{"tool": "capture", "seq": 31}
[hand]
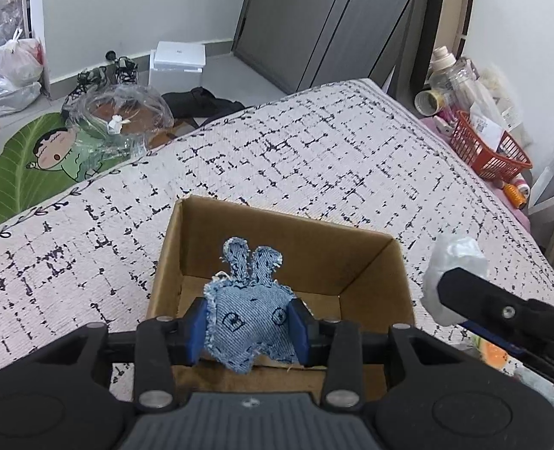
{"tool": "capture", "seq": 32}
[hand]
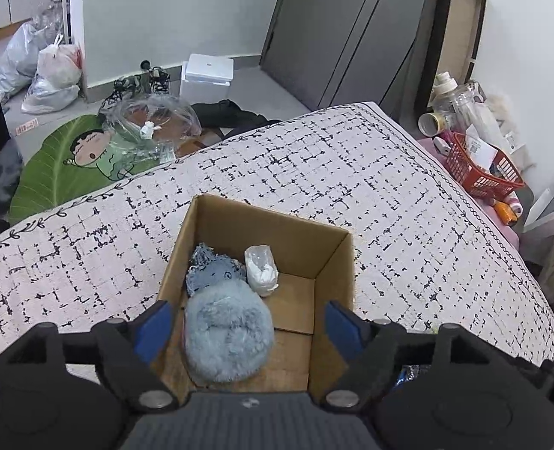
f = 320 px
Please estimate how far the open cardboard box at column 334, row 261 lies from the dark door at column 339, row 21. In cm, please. 117.4
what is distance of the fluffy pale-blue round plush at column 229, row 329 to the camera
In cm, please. 23.6
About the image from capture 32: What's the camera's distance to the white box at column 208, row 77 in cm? 109.2
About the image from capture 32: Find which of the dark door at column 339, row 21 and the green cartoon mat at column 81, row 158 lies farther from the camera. dark door
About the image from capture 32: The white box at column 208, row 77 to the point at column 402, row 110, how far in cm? 74.1
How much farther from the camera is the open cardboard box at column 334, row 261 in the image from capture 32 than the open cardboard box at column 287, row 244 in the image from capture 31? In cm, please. 9.1
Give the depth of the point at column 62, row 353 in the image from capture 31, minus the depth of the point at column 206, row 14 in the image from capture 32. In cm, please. -101.9
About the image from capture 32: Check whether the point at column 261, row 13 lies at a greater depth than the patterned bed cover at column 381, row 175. Yes.
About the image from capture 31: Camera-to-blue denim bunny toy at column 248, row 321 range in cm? 13.8
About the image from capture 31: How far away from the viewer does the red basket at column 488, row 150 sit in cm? 46.5
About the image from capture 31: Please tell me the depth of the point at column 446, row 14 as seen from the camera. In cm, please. 59.3
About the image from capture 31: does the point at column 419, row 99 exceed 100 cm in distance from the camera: No.
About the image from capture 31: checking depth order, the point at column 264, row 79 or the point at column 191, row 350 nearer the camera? point at column 191, row 350
